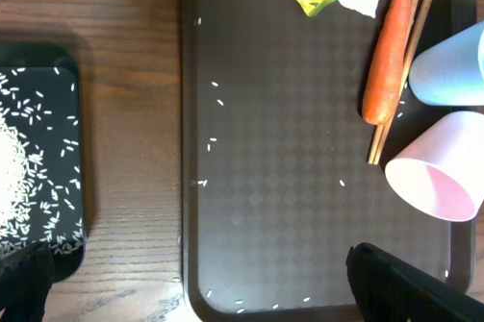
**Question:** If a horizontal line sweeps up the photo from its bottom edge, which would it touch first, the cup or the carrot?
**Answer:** the cup

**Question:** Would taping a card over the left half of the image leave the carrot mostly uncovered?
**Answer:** yes

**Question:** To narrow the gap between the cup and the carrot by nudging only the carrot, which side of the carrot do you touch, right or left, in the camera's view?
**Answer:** left

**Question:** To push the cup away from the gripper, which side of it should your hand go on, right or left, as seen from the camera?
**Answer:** left

